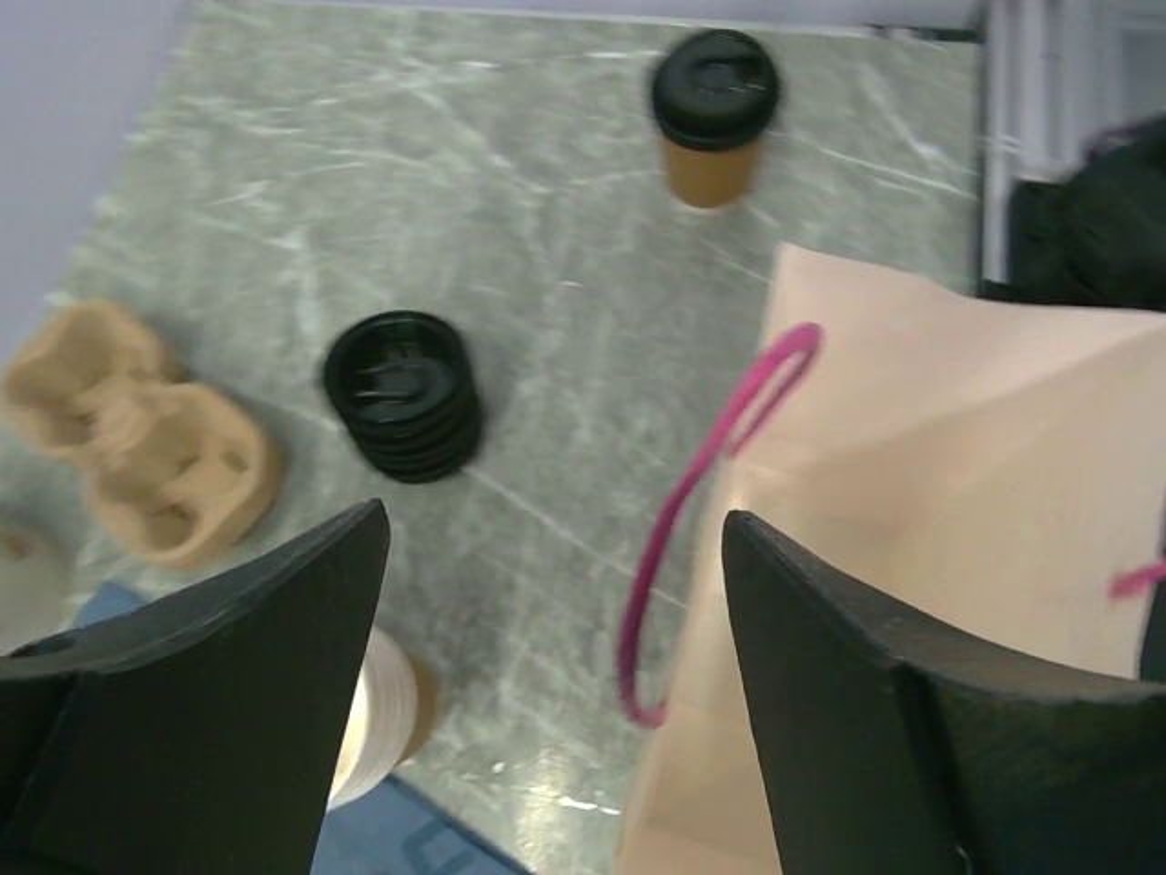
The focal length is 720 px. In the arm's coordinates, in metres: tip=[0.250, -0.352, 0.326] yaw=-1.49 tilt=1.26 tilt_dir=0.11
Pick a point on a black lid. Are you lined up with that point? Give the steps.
Black lid: at (715, 86)
Going straight down, the gripper lands at: (630, 656)
Error right in the picture ~ 0.065 m
Error up in the picture ~ 0.331 m
Picture right, in the arm's axes = (cos(yaw), sin(yaw)) = (cos(-1.49), sin(-1.49)) = (0.081, -0.997)
Picture up, in the arm's axes = (-sin(yaw), cos(yaw)) = (0.997, 0.081)
Move = error right * picture right + error up * picture up = 0.065 * (0.081, -0.997) + 0.331 * (0.997, 0.081) = (0.335, -0.038) m
New position = tip + move = (0.250, -0.352) + (0.335, -0.038) = (0.585, -0.390) m
Length of the move = sqrt(0.335**2 + (-0.038)**2) = 0.337 m
Lined up (within 0.02 m)? 0.337 >= 0.02, so no
